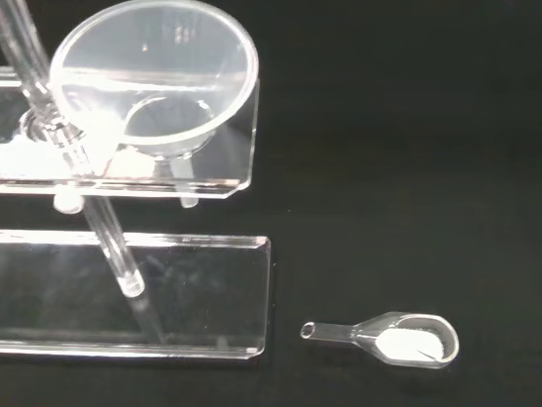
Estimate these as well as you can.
What is the distance between the camera and the point at (2, 240) (centimetres)? 49 centimeters.
Work out how far the point at (112, 198) is from the camera's viewpoint. Answer in centimetres. 51 centimeters.
Is the point at (69, 208) less than 60 centimeters out from the lens? Yes.
Work out whether the point at (514, 241) or the point at (307, 112) is the more distant one. The point at (307, 112).
What is the depth value of the point at (210, 252) (centimetres)? 47 centimeters.
How far from the point at (210, 252) is the point at (307, 112) (centimetres)? 17 centimeters.
Calculate the distance from the point at (112, 198) to the point at (514, 241). Answer in centimetres. 33 centimeters.
